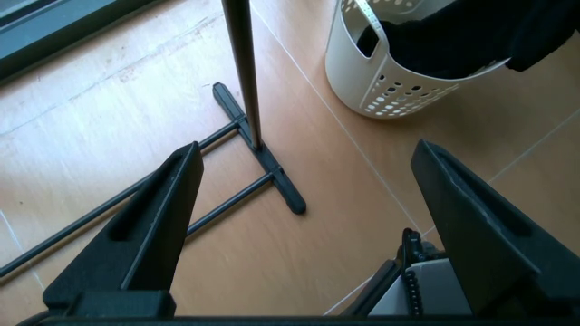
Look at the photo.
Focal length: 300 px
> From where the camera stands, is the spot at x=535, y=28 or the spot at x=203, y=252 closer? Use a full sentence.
In the depth comparison of the spot at x=535, y=28 and the spot at x=203, y=252, the closer one is the spot at x=535, y=28.
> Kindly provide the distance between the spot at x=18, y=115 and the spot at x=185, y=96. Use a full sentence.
Going straight from the spot at x=18, y=115 to the spot at x=185, y=96 covers 41.3 cm.
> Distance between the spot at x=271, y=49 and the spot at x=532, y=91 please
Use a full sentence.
Between the spot at x=271, y=49 and the spot at x=532, y=91, the distance is 74.8 cm.
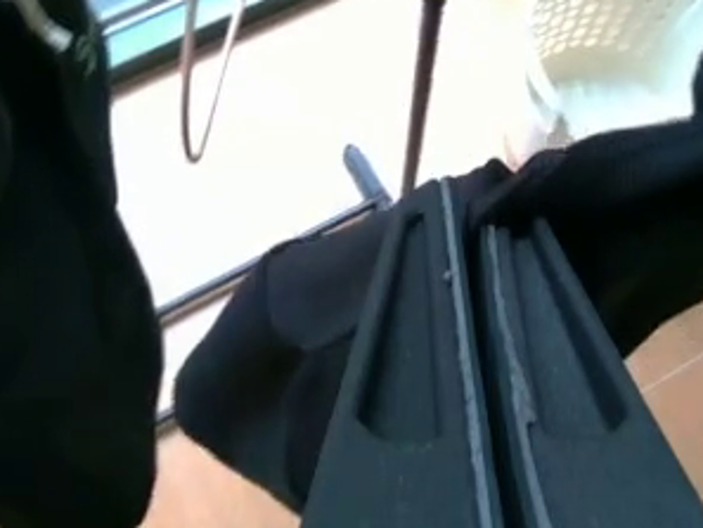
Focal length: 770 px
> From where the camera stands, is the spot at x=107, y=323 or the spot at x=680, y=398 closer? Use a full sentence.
In the depth comparison of the spot at x=107, y=323 and the spot at x=680, y=398, the closer one is the spot at x=107, y=323.
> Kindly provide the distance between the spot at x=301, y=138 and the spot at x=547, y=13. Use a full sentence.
Going straight from the spot at x=301, y=138 to the spot at x=547, y=13 covers 46.7 cm.
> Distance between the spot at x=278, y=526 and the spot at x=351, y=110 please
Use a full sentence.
Between the spot at x=278, y=526 and the spot at x=351, y=110, the distance is 71.3 cm.
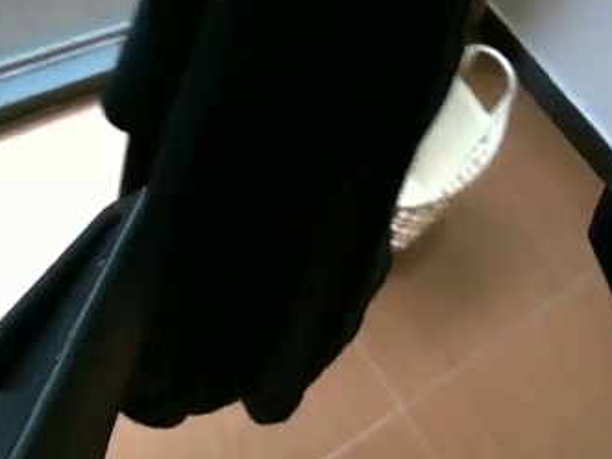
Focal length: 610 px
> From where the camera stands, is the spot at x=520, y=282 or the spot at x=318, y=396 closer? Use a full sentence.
In the depth comparison of the spot at x=520, y=282 and the spot at x=318, y=396, the closer one is the spot at x=318, y=396.
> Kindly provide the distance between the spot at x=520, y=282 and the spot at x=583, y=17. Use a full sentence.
Going straight from the spot at x=520, y=282 to the spot at x=583, y=17 covers 62.5 cm.
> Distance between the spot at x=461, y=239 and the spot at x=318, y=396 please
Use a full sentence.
Between the spot at x=461, y=239 and the spot at x=318, y=396, the distance is 49.7 cm.
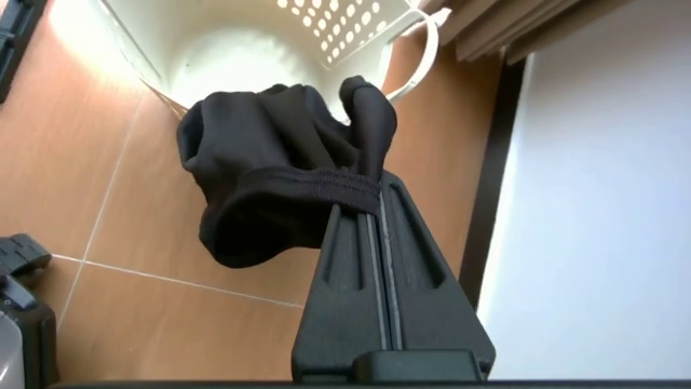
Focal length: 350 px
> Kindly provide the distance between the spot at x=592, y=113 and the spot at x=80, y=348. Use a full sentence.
Going straight from the spot at x=592, y=113 to the spot at x=80, y=348 covers 96.3 cm.
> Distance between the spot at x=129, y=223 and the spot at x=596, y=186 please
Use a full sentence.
Between the spot at x=129, y=223 and the spot at x=596, y=186, the distance is 80.1 cm.
